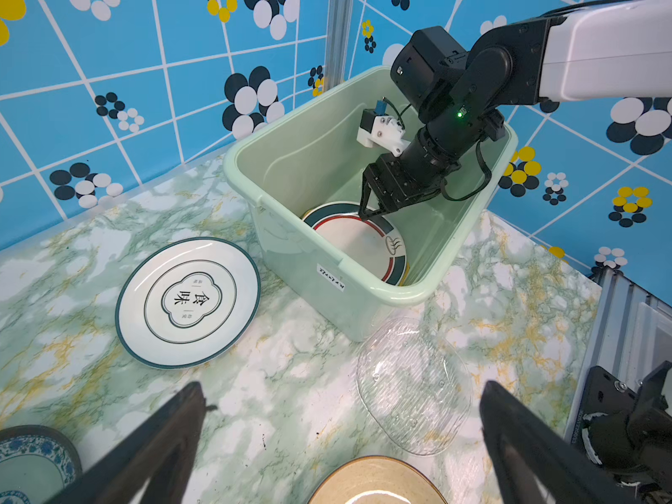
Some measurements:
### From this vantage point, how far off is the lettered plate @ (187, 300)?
Looking through the camera, the lettered plate @ (187, 300) is about 40.8 centimetres away.

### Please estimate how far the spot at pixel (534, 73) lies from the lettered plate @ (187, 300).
The real-world distance between the spot at pixel (534, 73) and the lettered plate @ (187, 300) is approximately 46.4 centimetres.

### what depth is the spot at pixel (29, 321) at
From the viewpoint of this photo, the spot at pixel (29, 321) is 37.2 centimetres away.

